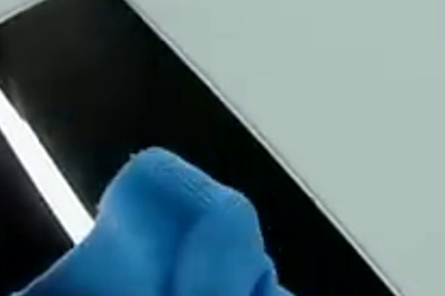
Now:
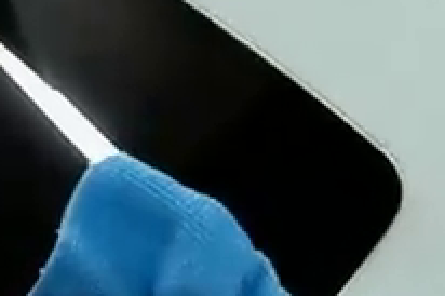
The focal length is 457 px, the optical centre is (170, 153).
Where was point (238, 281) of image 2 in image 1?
moved
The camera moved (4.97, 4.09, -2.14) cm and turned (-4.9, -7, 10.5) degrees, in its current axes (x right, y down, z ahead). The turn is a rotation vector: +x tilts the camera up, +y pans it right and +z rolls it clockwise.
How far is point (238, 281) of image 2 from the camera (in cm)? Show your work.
Same point in image 1: it moved, so can't triangulate
Estimated depth: about 11.5 cm
